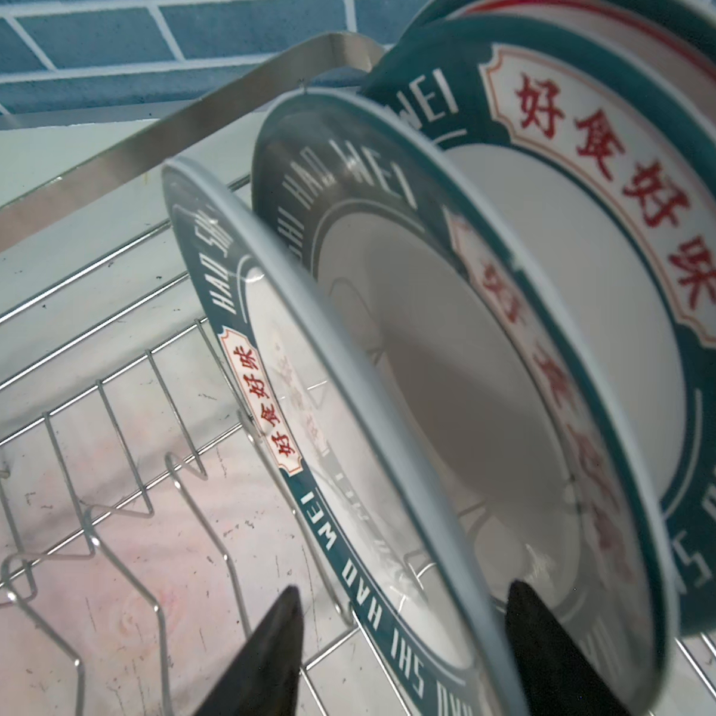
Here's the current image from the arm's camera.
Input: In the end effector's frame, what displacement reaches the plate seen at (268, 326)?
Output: Left 0.04 m, up 0.04 m and forward 0.07 m.
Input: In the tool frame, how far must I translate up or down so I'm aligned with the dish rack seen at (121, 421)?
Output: Down 0.04 m.
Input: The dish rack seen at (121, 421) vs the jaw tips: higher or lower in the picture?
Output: Higher.
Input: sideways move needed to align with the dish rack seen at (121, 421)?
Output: Left 0.16 m.
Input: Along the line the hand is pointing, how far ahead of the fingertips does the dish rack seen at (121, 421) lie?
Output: 0.14 m.
